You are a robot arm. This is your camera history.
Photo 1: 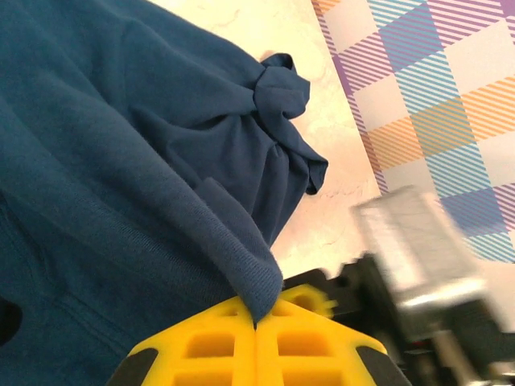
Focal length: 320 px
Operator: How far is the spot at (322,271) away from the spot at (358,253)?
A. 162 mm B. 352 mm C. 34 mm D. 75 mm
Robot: B
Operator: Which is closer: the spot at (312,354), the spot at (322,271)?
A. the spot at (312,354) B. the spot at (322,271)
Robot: A
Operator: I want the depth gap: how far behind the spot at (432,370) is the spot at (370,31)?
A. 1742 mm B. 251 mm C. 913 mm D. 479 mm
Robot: D
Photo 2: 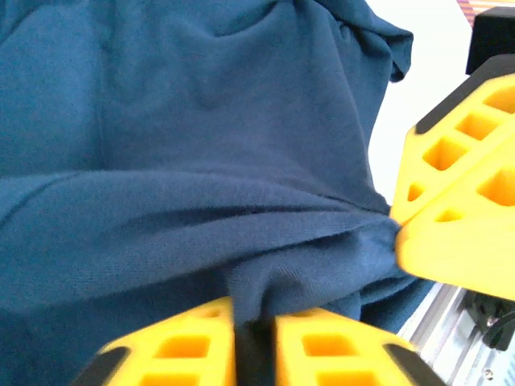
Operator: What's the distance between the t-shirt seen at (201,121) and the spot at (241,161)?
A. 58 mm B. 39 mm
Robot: B
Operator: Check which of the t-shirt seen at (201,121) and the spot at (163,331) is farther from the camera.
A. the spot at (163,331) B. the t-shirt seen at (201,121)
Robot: B
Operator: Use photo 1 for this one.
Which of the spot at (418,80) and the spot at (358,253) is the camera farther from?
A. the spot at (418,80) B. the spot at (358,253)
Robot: A
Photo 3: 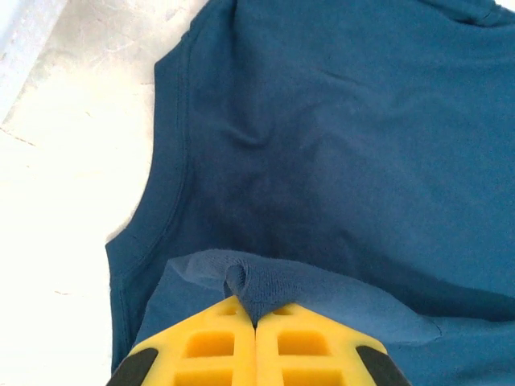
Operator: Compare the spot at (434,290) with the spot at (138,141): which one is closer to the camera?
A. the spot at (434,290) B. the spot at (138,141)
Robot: B
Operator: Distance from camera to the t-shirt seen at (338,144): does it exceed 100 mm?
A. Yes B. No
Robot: A
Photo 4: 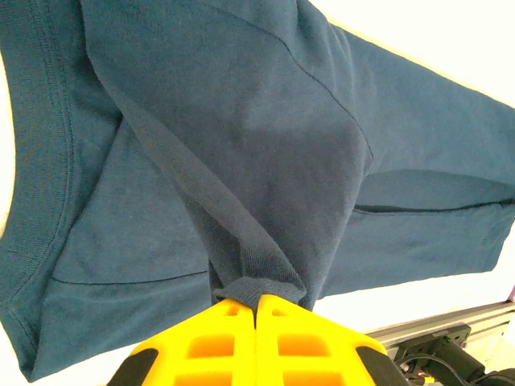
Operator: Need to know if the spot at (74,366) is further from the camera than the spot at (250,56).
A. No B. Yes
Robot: B
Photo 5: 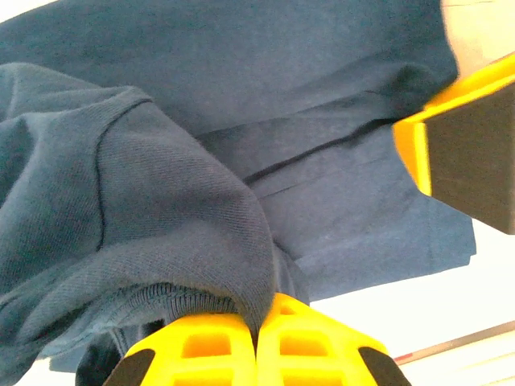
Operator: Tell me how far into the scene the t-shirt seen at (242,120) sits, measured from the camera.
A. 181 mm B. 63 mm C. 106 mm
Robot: A
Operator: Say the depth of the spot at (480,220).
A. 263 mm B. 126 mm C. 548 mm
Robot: B
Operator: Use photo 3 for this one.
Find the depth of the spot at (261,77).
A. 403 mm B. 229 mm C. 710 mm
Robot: B
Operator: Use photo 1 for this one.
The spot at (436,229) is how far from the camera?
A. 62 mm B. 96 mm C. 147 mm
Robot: B
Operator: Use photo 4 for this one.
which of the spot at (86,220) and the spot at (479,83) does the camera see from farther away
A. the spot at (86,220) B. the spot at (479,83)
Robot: B
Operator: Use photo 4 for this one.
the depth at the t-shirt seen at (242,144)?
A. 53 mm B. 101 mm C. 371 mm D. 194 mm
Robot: D
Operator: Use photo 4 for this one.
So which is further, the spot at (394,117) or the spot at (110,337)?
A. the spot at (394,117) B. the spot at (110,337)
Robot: A
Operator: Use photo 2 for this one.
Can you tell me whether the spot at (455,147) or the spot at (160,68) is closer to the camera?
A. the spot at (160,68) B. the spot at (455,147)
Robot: B
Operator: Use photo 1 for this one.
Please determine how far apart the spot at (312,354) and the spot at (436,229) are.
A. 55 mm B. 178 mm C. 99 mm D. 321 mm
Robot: A
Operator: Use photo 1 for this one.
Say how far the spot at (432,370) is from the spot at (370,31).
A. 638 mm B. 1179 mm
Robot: A
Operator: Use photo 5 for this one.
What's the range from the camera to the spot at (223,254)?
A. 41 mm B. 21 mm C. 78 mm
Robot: C
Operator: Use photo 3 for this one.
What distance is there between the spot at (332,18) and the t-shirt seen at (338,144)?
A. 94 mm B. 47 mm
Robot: A
